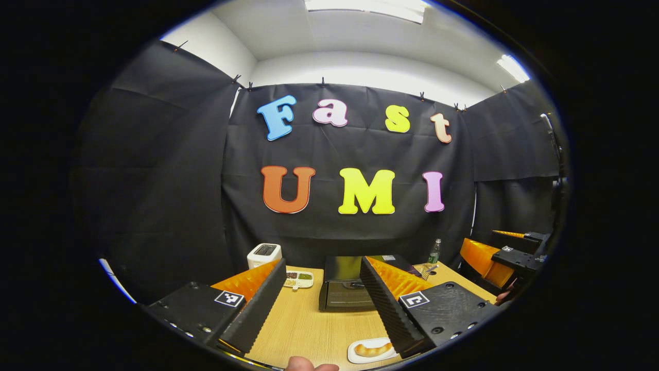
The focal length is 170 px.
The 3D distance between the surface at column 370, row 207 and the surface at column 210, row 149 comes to ninety-eight centimetres.
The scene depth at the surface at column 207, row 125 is sixty-six centimetres.
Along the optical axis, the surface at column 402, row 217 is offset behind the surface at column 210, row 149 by eighteen centimetres.
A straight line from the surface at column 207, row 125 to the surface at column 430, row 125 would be one hundred forty centimetres long.
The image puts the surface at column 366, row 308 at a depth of thirty-nine centimetres.
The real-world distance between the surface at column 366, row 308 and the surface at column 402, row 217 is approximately sixty-five centimetres.
